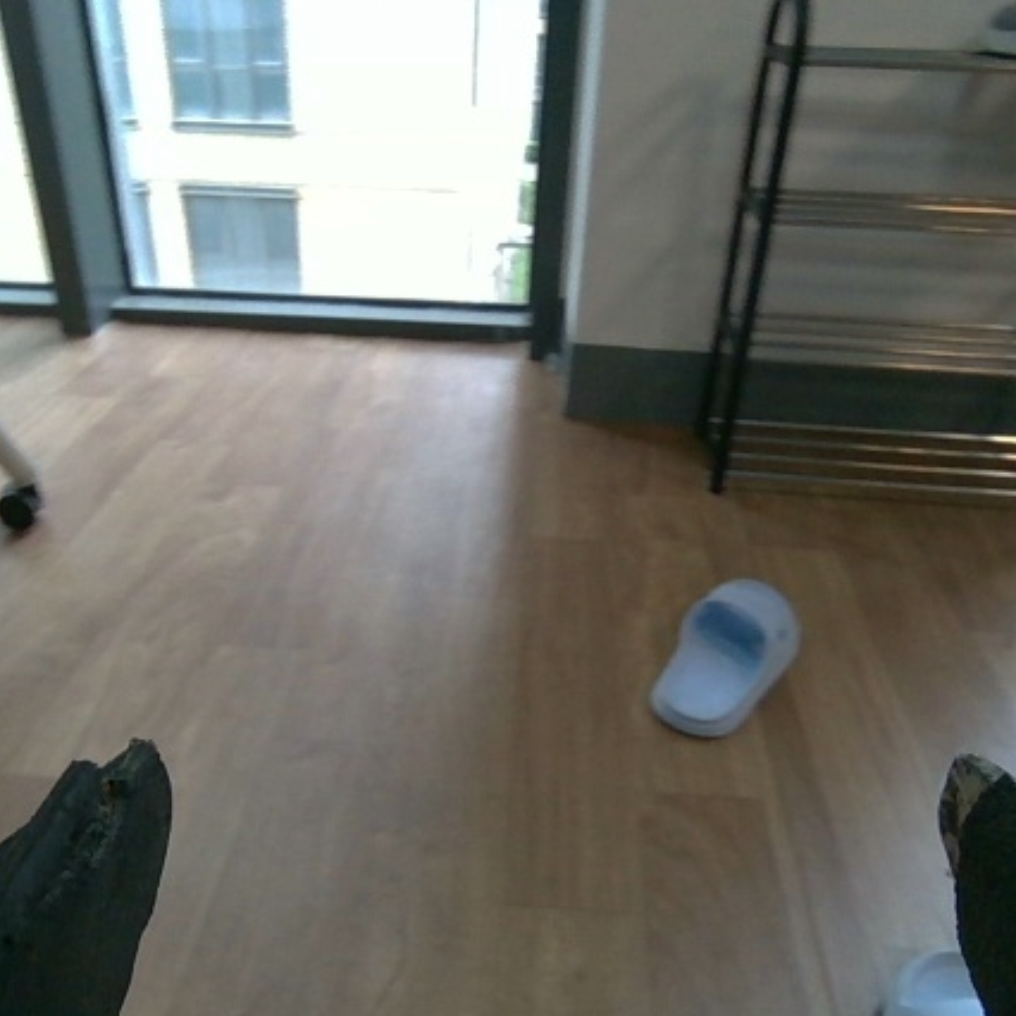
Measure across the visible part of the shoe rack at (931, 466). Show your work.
True size ≈ 52.1 cm
Edge pixels: (932, 497), (1005, 57)
Size in pixels = √((1005 - 932)² + (497 - 57)²) = 446 px
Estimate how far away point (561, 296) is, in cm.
167.8
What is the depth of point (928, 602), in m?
1.023
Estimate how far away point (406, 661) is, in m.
0.925
